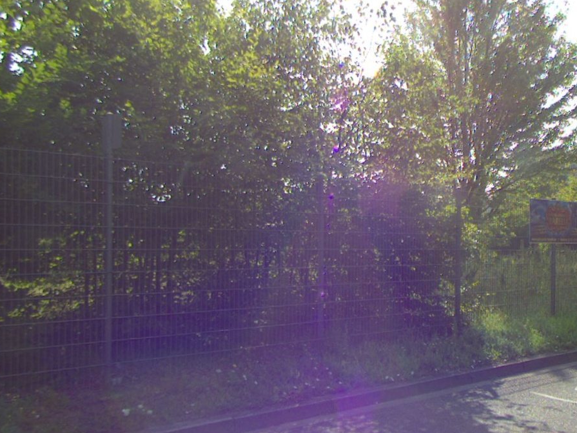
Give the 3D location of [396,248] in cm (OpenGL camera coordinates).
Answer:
(148, -42, -865)

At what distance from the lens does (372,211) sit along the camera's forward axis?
9.61 m

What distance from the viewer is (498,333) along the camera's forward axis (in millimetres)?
7974

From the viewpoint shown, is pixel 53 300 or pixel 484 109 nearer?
pixel 53 300

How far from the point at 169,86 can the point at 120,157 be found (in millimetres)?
1081

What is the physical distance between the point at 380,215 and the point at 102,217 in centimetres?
429

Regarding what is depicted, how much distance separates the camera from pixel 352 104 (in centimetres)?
899

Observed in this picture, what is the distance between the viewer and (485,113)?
1991 centimetres

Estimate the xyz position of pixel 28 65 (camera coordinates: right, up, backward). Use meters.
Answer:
(-2.13, 1.20, -5.46)

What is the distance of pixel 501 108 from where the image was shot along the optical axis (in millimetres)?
19781

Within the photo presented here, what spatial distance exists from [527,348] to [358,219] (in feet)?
9.72

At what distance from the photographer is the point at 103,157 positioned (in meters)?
7.13

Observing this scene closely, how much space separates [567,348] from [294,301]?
3.59 metres

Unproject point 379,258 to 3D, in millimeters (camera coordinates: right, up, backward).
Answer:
(1304, -578, -9038)

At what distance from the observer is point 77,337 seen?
817cm

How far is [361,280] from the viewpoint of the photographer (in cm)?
813

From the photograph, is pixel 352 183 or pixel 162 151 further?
pixel 352 183

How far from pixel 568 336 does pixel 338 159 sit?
12.8 ft

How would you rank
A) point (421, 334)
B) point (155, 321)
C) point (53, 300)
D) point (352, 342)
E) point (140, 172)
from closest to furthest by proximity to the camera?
point (155, 321) < point (140, 172) < point (352, 342) < point (421, 334) < point (53, 300)

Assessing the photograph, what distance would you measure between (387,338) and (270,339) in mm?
1534

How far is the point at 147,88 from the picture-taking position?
7.44 meters

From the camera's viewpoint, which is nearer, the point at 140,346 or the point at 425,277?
the point at 140,346

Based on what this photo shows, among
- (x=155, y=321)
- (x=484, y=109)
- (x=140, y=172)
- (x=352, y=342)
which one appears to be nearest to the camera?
(x=155, y=321)
